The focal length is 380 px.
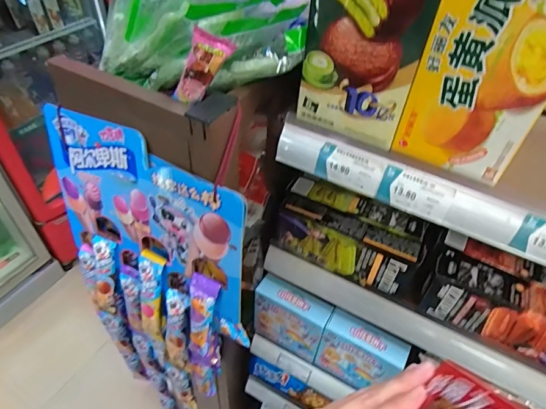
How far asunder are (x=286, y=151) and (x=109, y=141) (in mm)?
214

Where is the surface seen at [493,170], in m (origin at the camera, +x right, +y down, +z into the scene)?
(0.211, -0.033, 0.367)

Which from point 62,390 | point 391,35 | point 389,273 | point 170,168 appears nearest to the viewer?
point 391,35

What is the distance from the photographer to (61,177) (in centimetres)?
54.7

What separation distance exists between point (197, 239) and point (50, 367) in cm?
134.5

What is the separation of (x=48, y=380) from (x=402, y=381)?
5.093 feet

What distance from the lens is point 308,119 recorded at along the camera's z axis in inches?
16.98

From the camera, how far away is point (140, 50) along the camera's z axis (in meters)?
0.45

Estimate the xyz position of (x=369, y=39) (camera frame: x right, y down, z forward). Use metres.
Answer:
(0.087, -0.149, 0.348)

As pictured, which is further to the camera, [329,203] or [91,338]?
[91,338]

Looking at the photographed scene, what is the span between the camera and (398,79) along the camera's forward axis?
359 millimetres

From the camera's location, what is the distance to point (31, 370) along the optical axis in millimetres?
1418

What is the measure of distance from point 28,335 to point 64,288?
20.4 cm

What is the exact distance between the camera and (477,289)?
0.46m

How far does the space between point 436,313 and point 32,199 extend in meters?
1.53

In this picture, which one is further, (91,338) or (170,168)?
(91,338)

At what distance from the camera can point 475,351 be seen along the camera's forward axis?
515 millimetres

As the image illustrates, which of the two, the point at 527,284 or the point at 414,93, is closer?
the point at 414,93

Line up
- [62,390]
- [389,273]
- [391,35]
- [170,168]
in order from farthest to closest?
[62,390] > [389,273] > [170,168] > [391,35]

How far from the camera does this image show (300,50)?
1.236ft

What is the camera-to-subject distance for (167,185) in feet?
1.45

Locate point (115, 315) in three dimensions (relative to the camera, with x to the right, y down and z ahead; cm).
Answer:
(-25.1, 17.7, 61.2)

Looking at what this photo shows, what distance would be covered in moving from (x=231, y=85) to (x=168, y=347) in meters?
0.37
